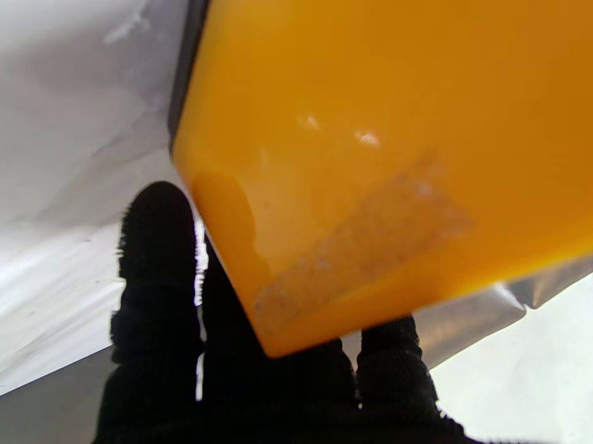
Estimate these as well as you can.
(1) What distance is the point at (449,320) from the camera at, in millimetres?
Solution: That's 411 mm.
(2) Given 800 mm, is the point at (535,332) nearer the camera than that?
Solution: yes
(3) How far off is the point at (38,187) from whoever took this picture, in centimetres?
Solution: Close to 10.5 cm.
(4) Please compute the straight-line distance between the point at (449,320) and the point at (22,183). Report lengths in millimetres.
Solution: About 433 mm apart.
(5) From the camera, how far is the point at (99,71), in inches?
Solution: That's 3.2 in.
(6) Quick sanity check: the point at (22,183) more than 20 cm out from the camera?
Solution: no
